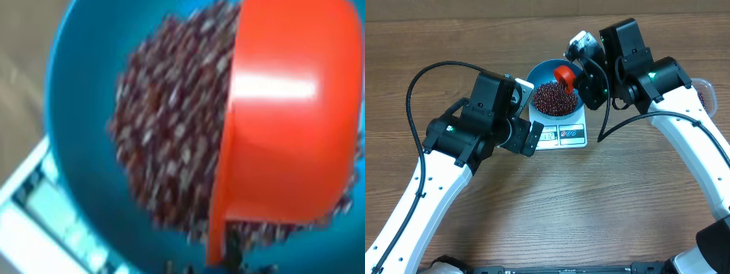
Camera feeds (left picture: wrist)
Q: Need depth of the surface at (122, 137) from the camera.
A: 27.7 centimeters
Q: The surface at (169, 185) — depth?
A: 27.2 centimeters
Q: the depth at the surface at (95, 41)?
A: 26.5 centimeters
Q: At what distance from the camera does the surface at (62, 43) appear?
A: 24.2 centimeters
